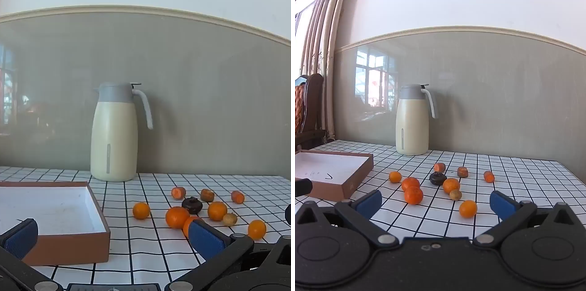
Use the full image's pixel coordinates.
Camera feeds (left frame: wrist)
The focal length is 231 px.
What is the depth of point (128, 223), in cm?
40.0
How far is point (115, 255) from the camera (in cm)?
30.3
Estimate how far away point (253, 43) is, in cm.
66.4
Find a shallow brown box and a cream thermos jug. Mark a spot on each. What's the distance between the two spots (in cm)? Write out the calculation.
Shallow brown box: pixel (83, 239), depth ~ 26.7 cm
Cream thermos jug: pixel (114, 138), depth ~ 60.6 cm
Offset across the image ~ 16.6 cm
Depth offset = 60.6 - 26.7 = 33.9 cm
Total distance = sqrt(offset across the image**2 + depth offset**2) = sqrt(16.6**2 + 33.9**2) = 37.7 cm
